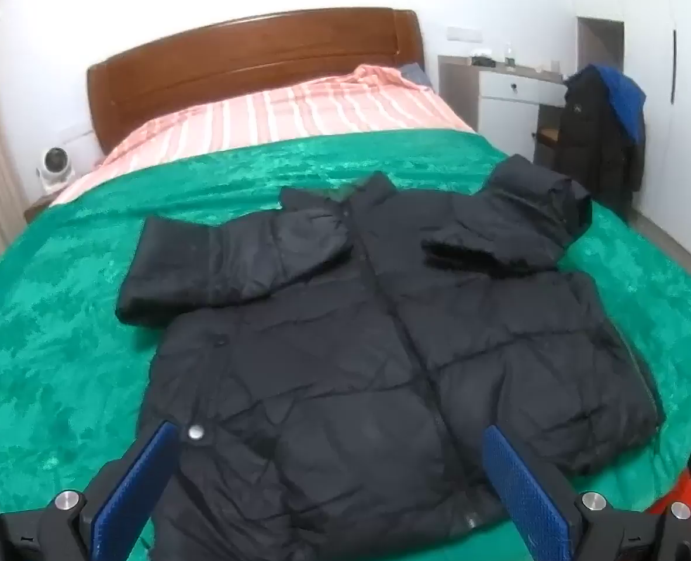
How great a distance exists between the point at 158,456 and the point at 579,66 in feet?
8.863

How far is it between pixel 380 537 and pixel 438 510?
0.139 ft

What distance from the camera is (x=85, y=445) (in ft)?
0.839

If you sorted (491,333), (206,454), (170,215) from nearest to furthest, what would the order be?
(206,454) < (491,333) < (170,215)

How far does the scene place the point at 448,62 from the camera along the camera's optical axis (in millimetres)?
1633

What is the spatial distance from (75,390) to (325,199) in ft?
1.423

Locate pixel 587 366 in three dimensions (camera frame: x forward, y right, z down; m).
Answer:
(0.258, 0.214, 0.069)

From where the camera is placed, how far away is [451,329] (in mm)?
320

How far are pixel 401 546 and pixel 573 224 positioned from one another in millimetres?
398

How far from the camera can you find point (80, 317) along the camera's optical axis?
1.367 feet

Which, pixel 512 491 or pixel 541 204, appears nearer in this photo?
pixel 512 491

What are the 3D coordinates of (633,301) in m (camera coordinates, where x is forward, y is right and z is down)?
(0.373, 0.391, 0.016)

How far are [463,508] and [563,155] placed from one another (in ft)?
5.610

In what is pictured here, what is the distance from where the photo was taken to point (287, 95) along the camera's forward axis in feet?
4.657

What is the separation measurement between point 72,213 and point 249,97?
0.946m

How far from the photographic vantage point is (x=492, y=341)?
0.301m

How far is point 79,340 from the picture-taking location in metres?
0.378

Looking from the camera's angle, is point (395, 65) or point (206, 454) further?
point (395, 65)

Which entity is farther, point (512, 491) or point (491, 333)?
point (491, 333)

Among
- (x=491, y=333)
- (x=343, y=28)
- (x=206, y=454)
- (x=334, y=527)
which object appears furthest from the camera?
(x=343, y=28)

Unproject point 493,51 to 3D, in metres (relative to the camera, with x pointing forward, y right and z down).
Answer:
(1.671, 0.871, -1.364)

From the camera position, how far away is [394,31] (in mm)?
1493

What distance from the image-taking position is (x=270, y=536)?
0.595ft
